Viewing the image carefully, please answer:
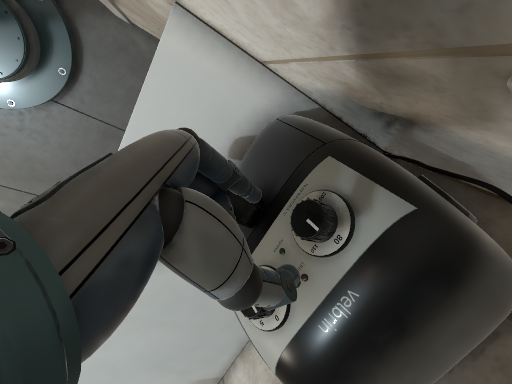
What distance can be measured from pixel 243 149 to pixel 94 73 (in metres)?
1.023

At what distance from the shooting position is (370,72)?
19.7 cm

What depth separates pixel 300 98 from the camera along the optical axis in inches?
16.87

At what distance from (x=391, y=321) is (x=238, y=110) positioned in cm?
35.1

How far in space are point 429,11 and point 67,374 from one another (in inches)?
6.73

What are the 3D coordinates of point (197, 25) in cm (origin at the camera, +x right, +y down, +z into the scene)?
(-8.2, -23.5, 33.7)

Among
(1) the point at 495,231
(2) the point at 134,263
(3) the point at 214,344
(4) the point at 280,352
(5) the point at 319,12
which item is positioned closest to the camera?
(2) the point at 134,263

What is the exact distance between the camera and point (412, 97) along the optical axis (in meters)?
0.198

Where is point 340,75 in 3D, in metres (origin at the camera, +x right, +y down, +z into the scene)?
(0.086, -0.118, 0.242)

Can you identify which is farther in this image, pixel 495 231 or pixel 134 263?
pixel 495 231

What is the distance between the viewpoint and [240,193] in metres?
0.176

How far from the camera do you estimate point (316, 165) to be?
259 millimetres

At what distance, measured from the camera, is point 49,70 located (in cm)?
97.1

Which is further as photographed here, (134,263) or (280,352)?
(280,352)

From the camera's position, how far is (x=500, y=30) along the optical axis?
0.313ft

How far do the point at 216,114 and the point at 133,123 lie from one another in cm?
12.8

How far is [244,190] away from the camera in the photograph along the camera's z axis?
175mm

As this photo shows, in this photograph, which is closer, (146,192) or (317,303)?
(146,192)

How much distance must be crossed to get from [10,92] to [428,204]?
1.429 meters

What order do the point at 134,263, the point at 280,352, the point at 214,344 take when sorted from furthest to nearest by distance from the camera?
the point at 214,344 → the point at 280,352 → the point at 134,263

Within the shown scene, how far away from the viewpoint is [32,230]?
0.053 meters

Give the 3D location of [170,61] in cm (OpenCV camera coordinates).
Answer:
(-12.4, -18.9, 34.6)

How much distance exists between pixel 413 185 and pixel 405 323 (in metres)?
0.115
